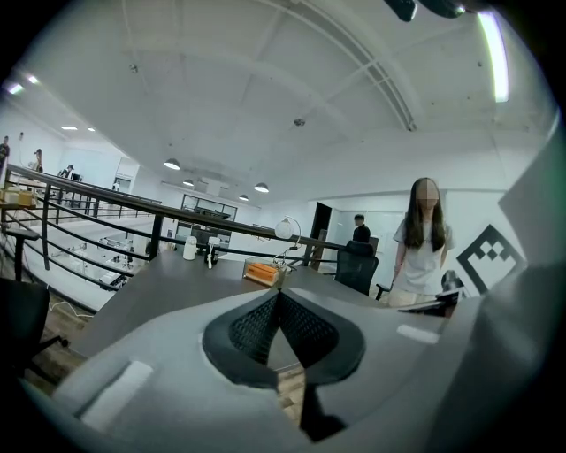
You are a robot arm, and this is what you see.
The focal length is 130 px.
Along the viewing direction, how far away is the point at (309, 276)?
96.3 centimetres
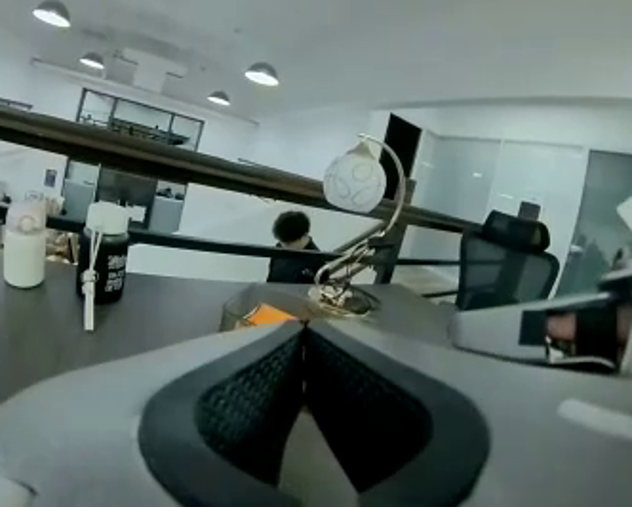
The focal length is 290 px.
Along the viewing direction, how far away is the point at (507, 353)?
14.3 centimetres
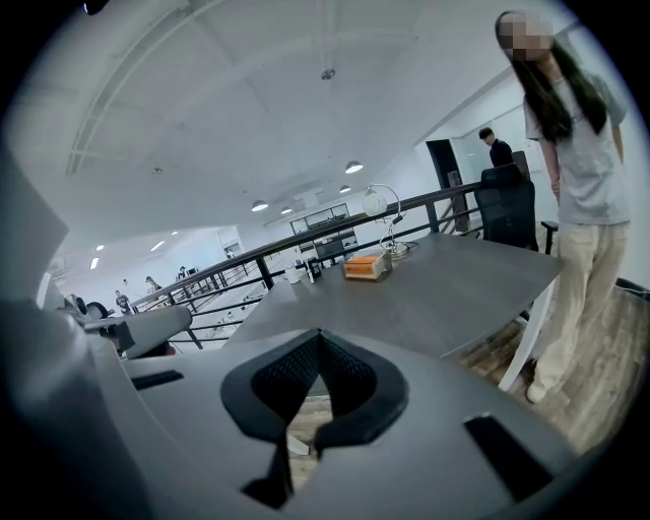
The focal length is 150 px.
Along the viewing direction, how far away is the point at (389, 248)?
85.1 centimetres
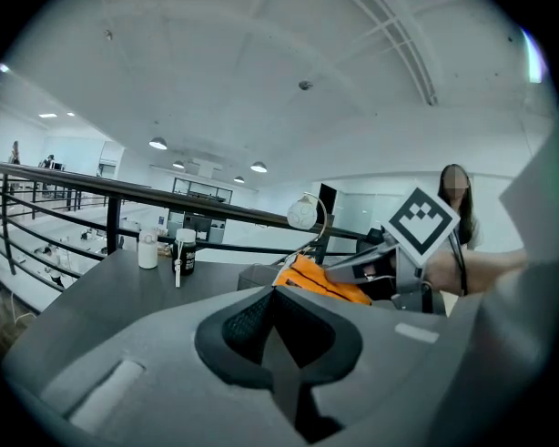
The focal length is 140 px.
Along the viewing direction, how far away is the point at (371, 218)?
382.2 centimetres
